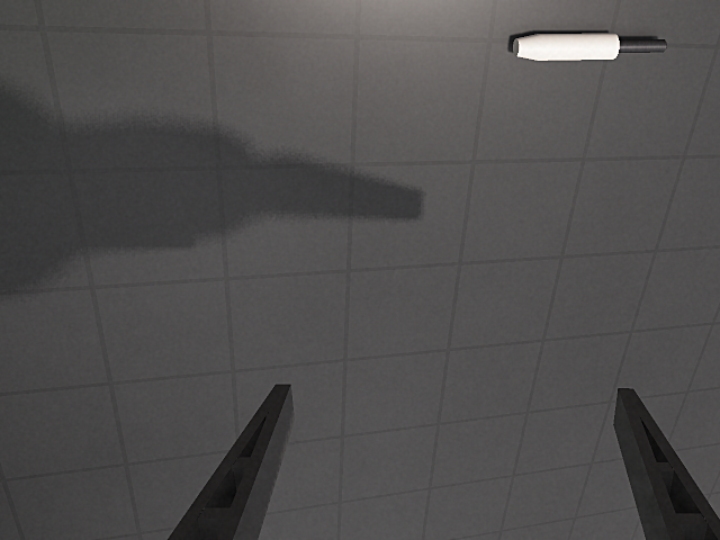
### Does the direction the gripper faces take it within 4.4 cm of the plug at (582, 46)?
no

### What forward advance puts the fingertips level with the plug at (582, 46), in centimetres? Leave out the unit.
9

### Vertical misalignment, gripper frame, to pixel (2, 227): how much and which way, in centimetres? Leave out the unit. Positive means down.
-2

### How far ahead of your fingertips is pixel (2, 227), counting only the way the gripper faces, in centimetres? Leave out the unit.
6

### Can you tell how far pixel (19, 353) is from the camera, in centimetres? Leave out the unit.
24

